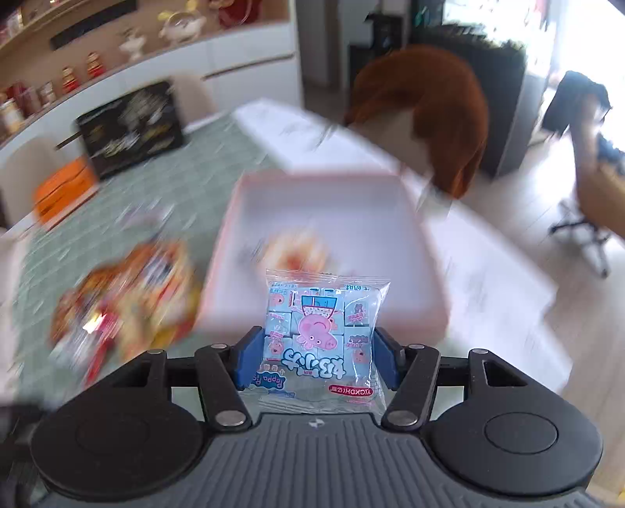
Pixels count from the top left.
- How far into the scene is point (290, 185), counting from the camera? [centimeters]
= 34.7
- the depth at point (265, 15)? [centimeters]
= 111.6
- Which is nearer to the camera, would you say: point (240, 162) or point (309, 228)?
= point (309, 228)
